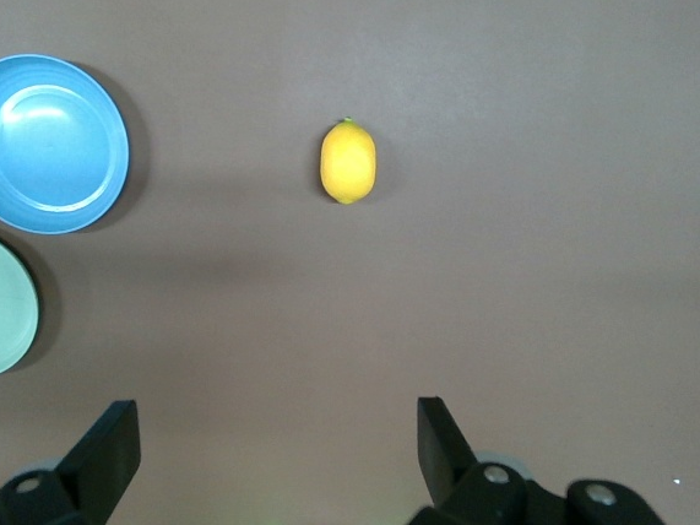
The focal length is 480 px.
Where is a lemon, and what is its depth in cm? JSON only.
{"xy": [347, 147], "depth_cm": 49.3}
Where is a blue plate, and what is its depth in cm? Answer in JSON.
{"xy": [39, 139], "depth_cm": 54.5}
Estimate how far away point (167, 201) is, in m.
0.567
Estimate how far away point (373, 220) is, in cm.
56.9
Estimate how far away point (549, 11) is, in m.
0.517
